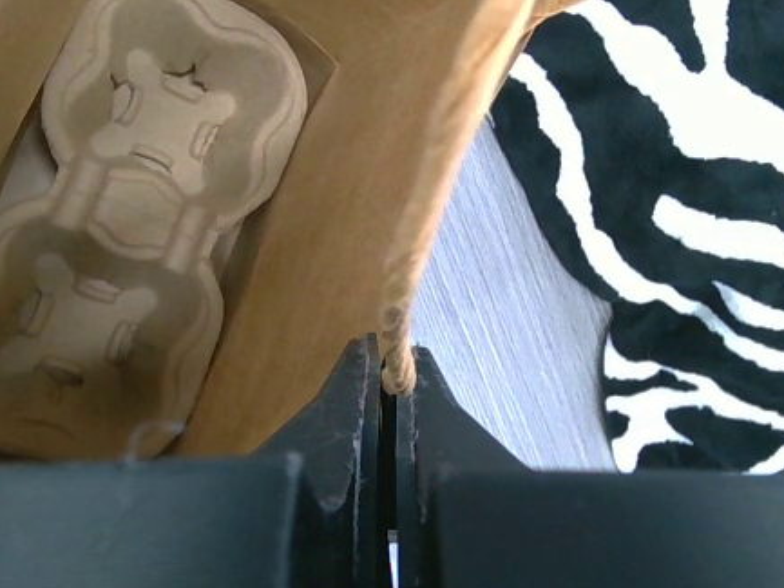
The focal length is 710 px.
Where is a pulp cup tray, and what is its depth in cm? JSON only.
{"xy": [116, 221], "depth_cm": 26.0}
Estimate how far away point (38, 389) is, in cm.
25.4
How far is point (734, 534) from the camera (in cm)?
3.3
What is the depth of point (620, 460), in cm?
50.8
